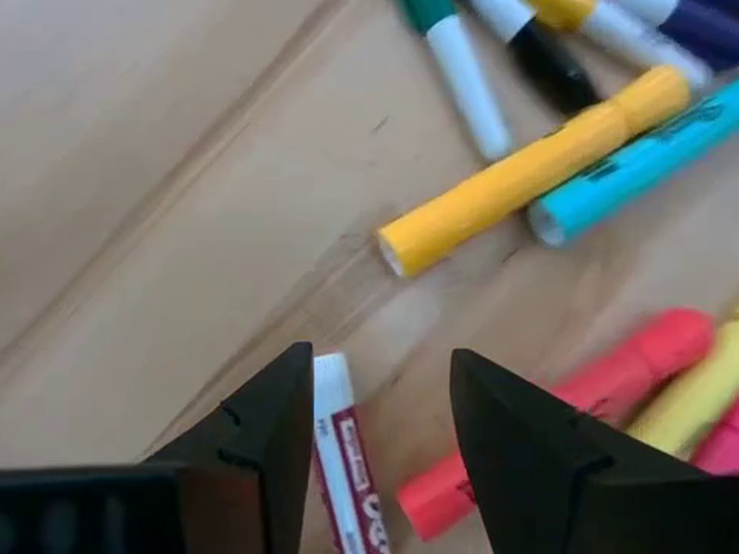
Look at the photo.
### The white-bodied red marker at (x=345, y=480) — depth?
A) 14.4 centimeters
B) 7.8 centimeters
A

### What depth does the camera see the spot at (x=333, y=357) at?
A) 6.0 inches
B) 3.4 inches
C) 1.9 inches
A

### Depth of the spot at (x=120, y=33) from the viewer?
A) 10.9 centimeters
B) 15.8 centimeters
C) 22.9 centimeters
B

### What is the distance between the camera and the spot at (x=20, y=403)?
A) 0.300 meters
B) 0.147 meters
B

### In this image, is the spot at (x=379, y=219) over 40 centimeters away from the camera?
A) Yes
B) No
B

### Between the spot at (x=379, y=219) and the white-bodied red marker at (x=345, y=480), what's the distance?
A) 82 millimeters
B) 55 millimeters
A

